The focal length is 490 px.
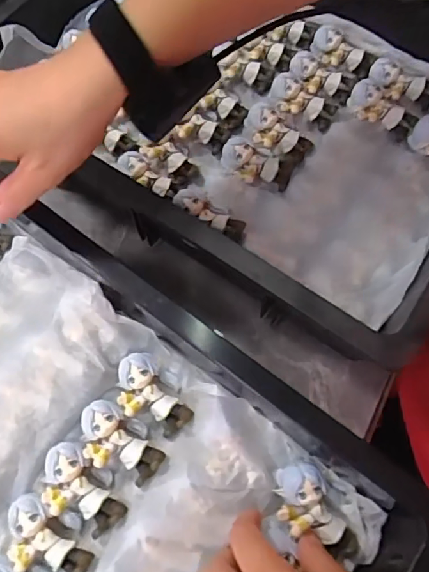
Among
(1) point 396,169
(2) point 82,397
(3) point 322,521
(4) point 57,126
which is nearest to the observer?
(4) point 57,126

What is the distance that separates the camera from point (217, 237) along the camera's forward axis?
34.9 cm

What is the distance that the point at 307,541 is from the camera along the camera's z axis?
1.010 ft

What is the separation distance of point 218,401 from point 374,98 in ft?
0.965

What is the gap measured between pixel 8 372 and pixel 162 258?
16.0cm

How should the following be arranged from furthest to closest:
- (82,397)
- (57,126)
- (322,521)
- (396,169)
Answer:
(396,169)
(82,397)
(322,521)
(57,126)

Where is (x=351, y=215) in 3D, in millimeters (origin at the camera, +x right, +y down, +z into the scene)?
(115, -60, 411)

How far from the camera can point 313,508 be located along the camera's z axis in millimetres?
317

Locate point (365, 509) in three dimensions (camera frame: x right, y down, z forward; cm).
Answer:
(9.7, 14.3, 32.1)

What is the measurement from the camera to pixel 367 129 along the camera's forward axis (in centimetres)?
44.3

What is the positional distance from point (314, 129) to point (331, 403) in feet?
0.800

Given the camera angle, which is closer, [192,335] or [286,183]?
[192,335]

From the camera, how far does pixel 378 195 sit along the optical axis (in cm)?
41.0

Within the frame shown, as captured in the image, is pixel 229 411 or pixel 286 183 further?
pixel 286 183

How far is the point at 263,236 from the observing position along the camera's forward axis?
412 millimetres

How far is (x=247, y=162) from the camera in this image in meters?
0.420

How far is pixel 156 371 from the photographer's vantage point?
353mm

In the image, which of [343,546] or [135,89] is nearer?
[135,89]

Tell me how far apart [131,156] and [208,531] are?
0.292 m

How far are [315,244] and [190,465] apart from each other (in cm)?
20.0

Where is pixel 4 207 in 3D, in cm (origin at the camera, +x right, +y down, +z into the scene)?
(-13.3, -5.0, 30.9)

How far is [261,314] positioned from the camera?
0.409 meters

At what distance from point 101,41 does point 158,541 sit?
0.298m
